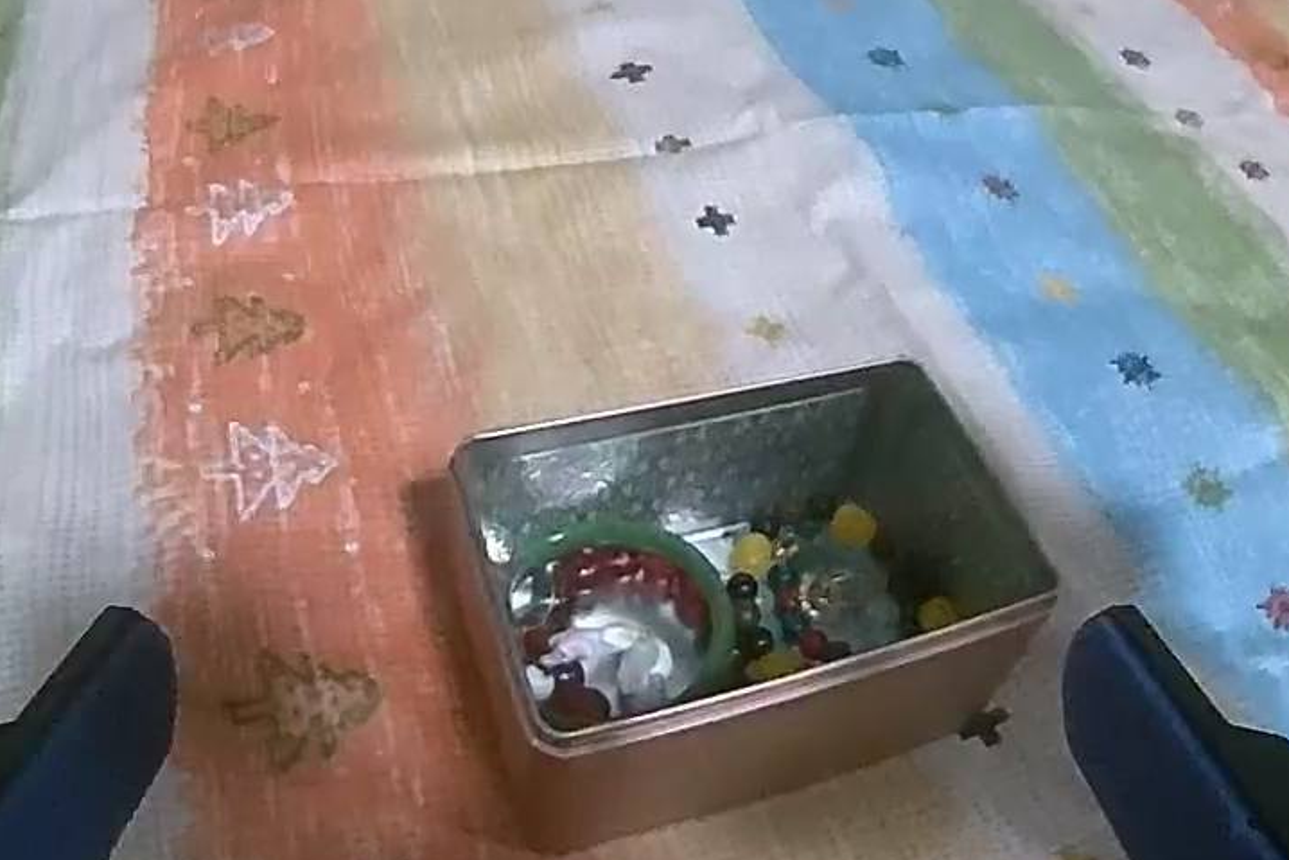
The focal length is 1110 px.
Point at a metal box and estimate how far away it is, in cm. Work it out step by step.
Location: (871, 438)
Opposite edges: (704, 397), (808, 783)
Size in pixels = sqrt((808 - 704)^2 + (783 - 397)^2) = 400 px
Actual size ≈ 11.1 cm
Depth = focal length * actual size / size in pixels = 1110 * 11.1 / 400 = 30.8 cm
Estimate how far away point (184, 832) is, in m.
0.25
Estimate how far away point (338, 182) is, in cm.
45.0
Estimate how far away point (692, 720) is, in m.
0.23
